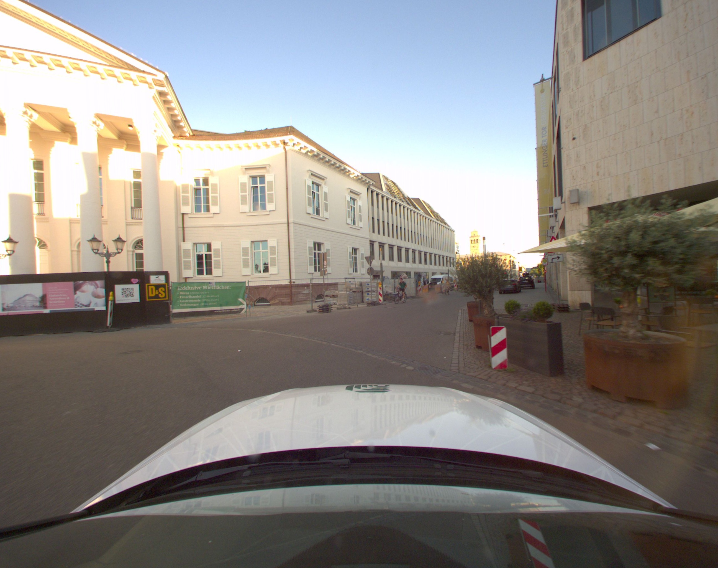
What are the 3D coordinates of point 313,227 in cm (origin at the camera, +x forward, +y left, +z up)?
(2320, 434, 466)

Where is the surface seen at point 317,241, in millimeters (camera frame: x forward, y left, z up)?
(23681, 4060, 3553)

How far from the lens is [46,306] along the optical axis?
11.4 meters

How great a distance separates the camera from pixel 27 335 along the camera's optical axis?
1151cm

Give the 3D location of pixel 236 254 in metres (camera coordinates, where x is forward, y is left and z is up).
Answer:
(21.66, 10.30, 2.21)

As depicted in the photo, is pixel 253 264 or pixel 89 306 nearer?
pixel 89 306

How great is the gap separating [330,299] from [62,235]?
18440 mm

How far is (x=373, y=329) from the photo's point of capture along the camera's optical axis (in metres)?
9.10

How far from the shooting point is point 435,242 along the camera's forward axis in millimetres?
51647

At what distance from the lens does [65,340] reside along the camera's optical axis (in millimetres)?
9041

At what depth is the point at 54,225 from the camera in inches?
707

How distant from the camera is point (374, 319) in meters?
11.5

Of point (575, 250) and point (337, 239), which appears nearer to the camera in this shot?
point (575, 250)

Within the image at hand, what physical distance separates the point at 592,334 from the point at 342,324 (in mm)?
7716

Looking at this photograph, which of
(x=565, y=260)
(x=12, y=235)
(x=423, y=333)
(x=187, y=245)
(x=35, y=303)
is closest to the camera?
(x=565, y=260)

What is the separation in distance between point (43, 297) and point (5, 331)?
77.4 inches

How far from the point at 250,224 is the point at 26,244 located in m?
12.0

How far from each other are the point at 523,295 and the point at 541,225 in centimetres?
798

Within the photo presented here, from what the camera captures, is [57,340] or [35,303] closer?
[57,340]

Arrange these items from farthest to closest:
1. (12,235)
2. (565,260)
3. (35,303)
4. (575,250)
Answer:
(12,235)
(35,303)
(565,260)
(575,250)

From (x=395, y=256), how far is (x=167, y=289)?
2849 centimetres

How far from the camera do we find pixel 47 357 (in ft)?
20.5

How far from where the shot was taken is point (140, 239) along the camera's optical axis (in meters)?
19.8
